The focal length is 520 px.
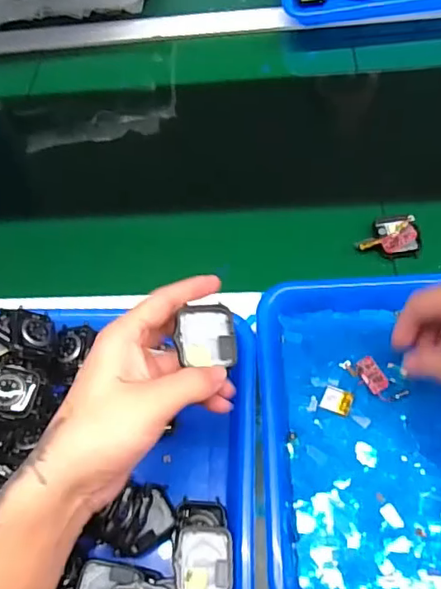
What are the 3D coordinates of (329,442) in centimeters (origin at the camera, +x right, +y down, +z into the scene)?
(8.0, 11.0, 39.1)

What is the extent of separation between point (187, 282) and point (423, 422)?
8.31 inches

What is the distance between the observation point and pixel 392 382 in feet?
1.329

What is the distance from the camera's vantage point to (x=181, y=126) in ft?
3.287

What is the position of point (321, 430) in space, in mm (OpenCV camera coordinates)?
(76, 103, 395)

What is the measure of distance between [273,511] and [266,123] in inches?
35.18

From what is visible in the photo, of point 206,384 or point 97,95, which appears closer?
point 206,384

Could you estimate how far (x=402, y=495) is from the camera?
371 mm

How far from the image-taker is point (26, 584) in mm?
266

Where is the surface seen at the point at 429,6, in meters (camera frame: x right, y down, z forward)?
(0.257, -0.356, 0.648)

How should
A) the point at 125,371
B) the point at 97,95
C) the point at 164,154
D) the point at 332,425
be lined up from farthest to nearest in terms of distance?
the point at 164,154, the point at 97,95, the point at 332,425, the point at 125,371

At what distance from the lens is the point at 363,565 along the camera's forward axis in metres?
0.351

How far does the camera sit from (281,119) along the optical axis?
110.2cm

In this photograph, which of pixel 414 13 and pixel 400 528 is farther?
pixel 414 13

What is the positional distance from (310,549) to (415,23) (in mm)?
621

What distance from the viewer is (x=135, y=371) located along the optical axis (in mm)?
289

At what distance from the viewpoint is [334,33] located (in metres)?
0.662

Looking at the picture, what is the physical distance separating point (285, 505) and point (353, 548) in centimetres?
5.2

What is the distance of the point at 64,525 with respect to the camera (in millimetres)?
273

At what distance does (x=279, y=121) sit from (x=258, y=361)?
814 mm

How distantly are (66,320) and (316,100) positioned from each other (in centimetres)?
87.0

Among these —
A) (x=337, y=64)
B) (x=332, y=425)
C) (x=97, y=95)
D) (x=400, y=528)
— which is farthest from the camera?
(x=97, y=95)

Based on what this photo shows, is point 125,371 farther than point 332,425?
No
